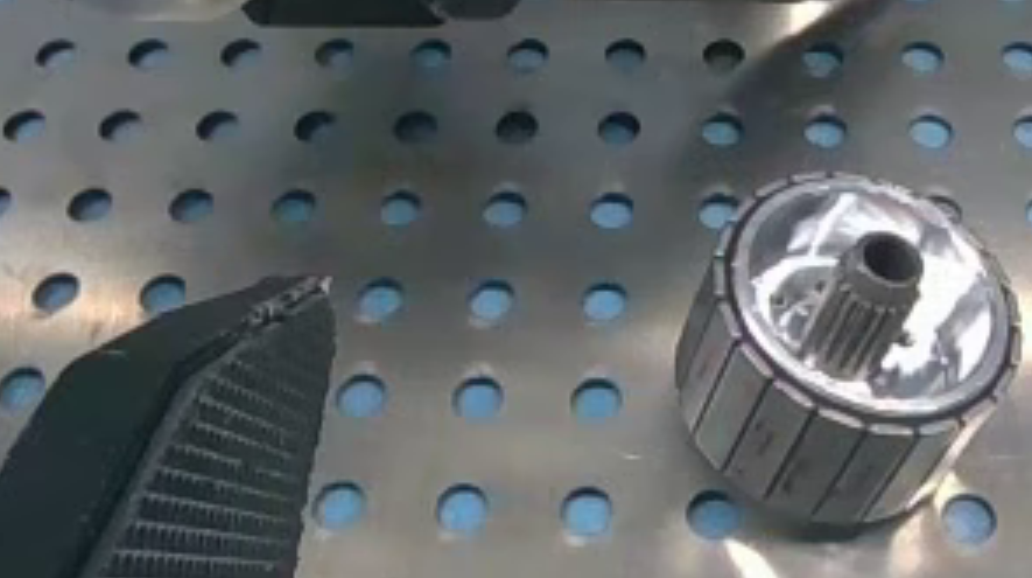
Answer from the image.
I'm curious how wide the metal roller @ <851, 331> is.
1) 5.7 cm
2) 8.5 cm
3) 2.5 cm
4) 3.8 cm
4)
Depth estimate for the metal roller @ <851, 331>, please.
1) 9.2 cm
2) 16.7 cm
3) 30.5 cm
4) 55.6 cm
2)
